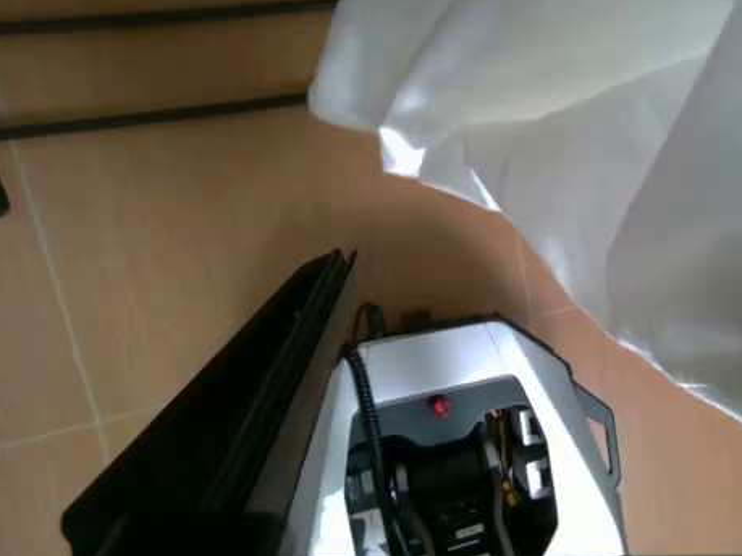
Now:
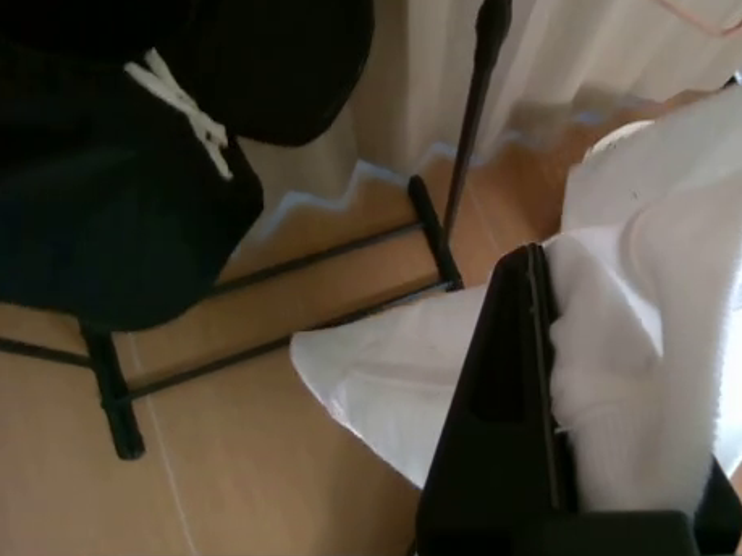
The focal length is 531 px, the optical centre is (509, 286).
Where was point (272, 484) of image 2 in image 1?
[170, 276]
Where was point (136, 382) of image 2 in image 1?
[0, 121]
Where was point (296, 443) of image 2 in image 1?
[204, 236]
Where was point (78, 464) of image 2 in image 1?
out of view
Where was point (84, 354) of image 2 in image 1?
out of view
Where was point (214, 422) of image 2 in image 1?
[102, 191]
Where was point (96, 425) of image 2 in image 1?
out of view
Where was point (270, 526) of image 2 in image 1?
[164, 321]
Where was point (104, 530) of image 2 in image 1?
out of view
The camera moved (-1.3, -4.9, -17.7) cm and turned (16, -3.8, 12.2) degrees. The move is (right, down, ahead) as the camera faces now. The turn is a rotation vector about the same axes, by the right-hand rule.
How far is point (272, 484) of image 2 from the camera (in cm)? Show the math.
Same point in image 1: (170, 276)
Lens distortion: small
Corrected for the turn = (170, 276) rotated by (-16, 3.8, -12.2) degrees = (223, 494)
Parallax in x = 223 − 272 = -49 px
Pixels from centre = 223 − 509 = -286 px
Depth = (focal length × move right − pixels from centre × move ahead) ÷ parallax = (531 × (-1.3) − (-286) × (-17.7)) ÷ (-49) = (-690.3 − 5062.2) ÷ (-49) = -5752.5 ÷ (-49) = 117.4 cm
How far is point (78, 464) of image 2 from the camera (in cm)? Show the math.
Same point in image 1: out of view, so can't triangulate
Depth by eye ≈ 111.0 cm
